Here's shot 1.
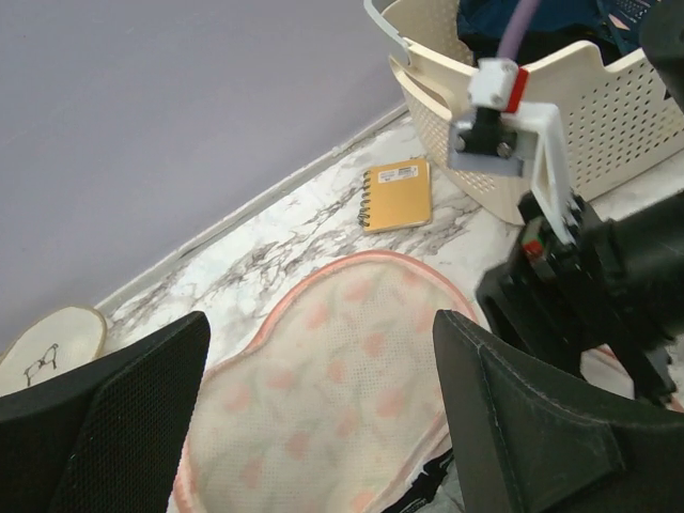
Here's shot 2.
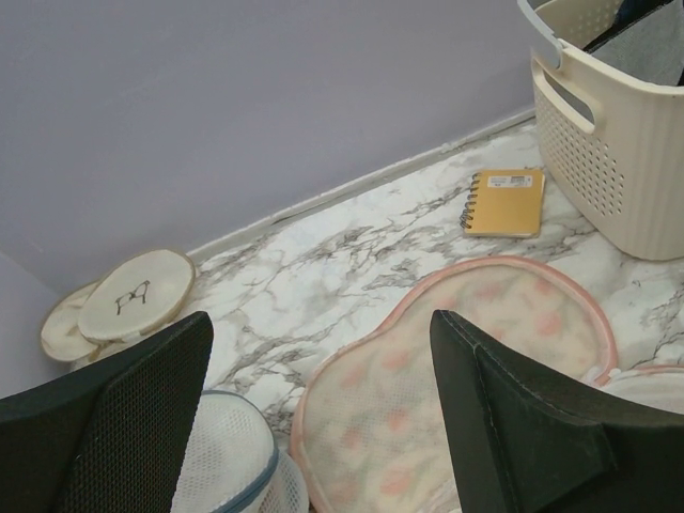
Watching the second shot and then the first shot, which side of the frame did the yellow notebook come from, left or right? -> right
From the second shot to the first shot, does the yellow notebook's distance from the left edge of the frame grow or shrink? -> shrink
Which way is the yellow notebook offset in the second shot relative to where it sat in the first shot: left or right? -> right
